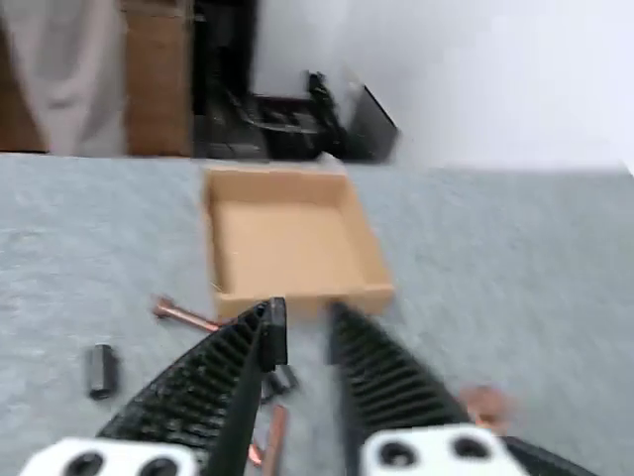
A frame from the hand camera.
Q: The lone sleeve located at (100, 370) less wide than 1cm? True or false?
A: False.
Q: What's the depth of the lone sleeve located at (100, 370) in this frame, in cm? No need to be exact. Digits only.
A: 33
